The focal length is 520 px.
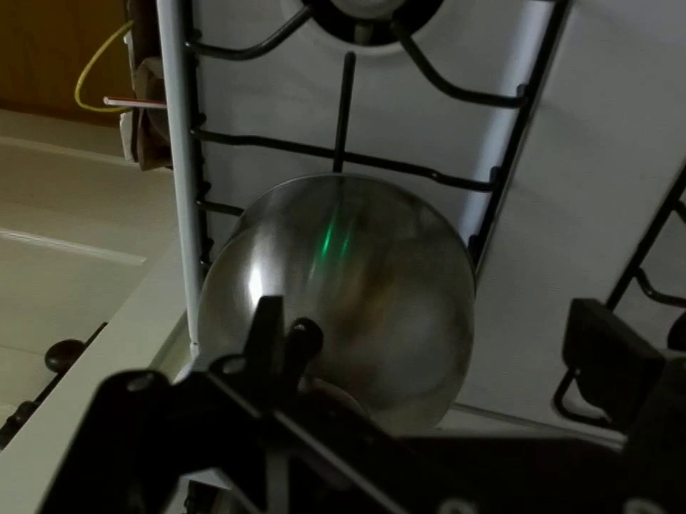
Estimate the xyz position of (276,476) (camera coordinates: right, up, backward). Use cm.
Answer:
(-1.2, -4.1, -9.7)

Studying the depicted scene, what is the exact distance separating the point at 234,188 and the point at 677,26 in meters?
0.30

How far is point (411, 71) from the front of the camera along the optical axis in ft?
1.10

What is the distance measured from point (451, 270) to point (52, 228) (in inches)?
40.49

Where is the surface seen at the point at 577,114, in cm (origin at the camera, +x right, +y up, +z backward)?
(14.5, 8.8, -33.1)

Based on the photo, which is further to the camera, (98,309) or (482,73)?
(98,309)

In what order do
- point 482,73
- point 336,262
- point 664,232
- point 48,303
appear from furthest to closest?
point 48,303 > point 664,232 > point 482,73 > point 336,262

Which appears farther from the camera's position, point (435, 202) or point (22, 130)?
point (22, 130)

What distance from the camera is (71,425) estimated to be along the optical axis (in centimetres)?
55.7

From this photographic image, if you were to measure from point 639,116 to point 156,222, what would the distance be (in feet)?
3.32

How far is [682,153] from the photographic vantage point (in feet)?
1.09

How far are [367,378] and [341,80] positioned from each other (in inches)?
7.59

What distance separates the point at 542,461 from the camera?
3.57 inches

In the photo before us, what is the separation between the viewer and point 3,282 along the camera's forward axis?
941mm

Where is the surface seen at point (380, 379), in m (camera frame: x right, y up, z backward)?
(0.021, -0.069, -0.294)

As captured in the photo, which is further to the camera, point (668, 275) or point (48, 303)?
point (48, 303)

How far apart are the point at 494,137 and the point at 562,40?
0.07 m

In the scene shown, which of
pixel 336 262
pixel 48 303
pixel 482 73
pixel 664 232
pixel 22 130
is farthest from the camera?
pixel 22 130

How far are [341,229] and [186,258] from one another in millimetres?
194

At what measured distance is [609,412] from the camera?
0.14m

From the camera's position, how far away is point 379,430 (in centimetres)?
8.9

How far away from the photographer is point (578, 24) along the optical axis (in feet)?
1.00

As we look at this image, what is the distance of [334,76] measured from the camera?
1.135 feet
